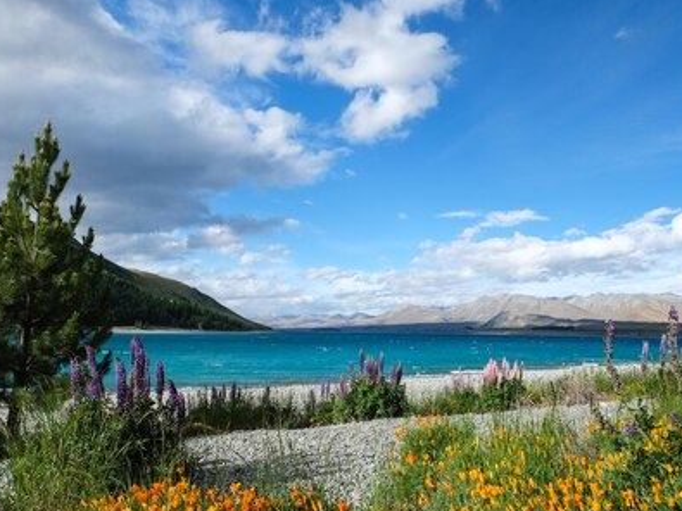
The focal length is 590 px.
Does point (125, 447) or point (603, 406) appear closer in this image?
point (125, 447)

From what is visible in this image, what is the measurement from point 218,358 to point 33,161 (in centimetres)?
5351

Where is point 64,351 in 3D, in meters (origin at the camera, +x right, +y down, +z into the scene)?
(-5.00, 1.74, 10.89)

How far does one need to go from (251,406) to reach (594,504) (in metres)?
10.9

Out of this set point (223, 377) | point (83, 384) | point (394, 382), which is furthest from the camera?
point (223, 377)

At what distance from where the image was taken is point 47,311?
35.9ft

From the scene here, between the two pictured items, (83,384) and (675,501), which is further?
(83,384)

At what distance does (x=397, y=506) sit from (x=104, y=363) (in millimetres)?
7310

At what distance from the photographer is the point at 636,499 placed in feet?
14.7

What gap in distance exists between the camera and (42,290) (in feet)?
35.8

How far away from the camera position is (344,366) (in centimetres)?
5356

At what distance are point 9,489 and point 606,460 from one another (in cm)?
632

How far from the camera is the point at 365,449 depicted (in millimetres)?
9421

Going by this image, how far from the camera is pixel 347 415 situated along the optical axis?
13.5 metres

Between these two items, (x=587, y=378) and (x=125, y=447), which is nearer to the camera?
(x=125, y=447)

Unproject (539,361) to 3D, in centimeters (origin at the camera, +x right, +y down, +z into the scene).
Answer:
(1978, 1059, 5854)

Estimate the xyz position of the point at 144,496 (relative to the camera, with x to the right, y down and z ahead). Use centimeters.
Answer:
(-157, 193, 477)

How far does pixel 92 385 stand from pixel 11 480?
1.33 meters

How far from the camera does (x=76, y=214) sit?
11.8 m

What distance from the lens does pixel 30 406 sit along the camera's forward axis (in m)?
9.39

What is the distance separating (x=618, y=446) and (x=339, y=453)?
4692 mm

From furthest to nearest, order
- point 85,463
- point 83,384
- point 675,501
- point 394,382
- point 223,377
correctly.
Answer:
point 223,377, point 394,382, point 83,384, point 85,463, point 675,501

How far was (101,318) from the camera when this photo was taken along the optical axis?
11.6 meters
